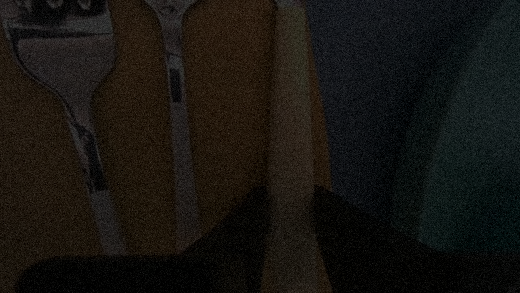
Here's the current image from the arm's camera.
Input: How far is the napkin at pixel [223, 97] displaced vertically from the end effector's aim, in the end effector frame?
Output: up 4.0 cm
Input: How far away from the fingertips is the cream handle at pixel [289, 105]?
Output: 3.7 cm
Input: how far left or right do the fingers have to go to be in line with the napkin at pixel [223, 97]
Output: left 2.4 cm
